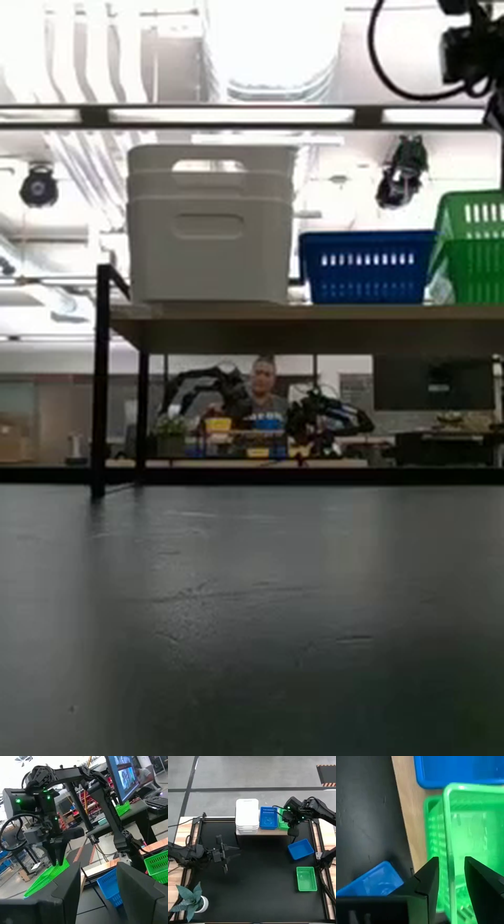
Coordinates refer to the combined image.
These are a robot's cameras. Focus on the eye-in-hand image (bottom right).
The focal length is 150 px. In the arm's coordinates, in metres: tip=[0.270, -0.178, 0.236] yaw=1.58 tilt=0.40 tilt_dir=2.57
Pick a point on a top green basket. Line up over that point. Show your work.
Top green basket: pixel (497, 844)
Spot straight below the gripper: (455, 866)
Error right in the image ≈ 0.091 m
Error up in the image ≈ 0.009 m
Image right, in the arm's axes = (cos(yaw), sin(yaw)) = (cos(1.58), sin(1.58)) = (-0.009, 1.000)
Image up, in the arm's axes = (-sin(yaw), cos(yaw)) = (-1.000, -0.009)
Move = error right * image right + error up * image up = 0.091 * (-0.009, 1.000) + 0.009 * (-1.000, -0.009) = (-0.010, 0.091) m
Target = tip + move = (0.270, -0.178) + (-0.010, 0.091) = (0.260, -0.087) m
Distance to move = sqrt((-0.010)^2 + 0.091^2) = 0.092 m
Lined up before moving (within 0.02 m)? 0.092 >= 0.02, so no
